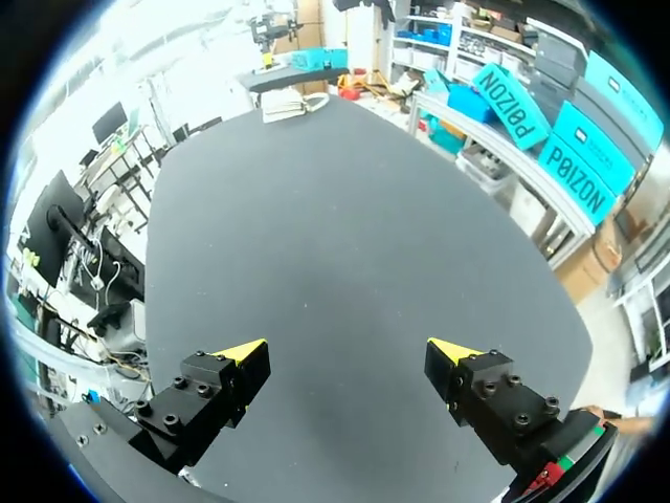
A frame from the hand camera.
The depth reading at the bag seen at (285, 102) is 53 centimetres.
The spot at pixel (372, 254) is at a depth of 31 centimetres.
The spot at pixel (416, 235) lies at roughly 33 centimetres from the camera.
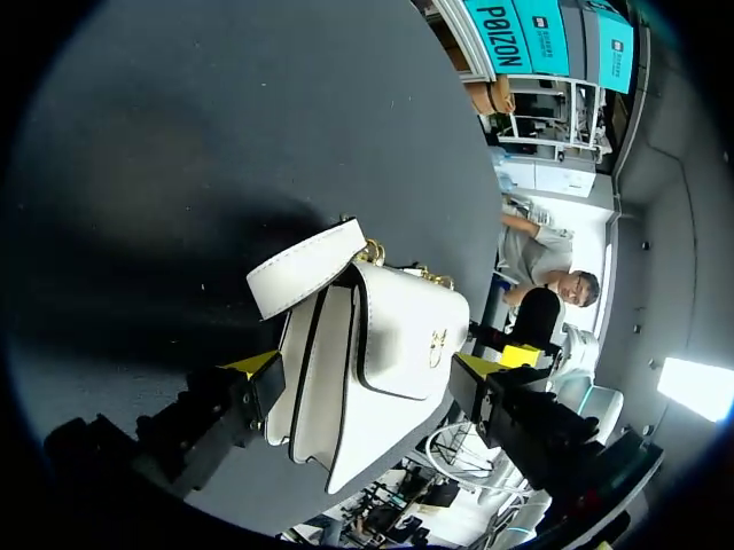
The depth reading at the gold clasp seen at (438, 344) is 15 centimetres.
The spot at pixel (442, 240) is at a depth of 29 centimetres.
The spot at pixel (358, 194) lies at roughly 16 centimetres from the camera.
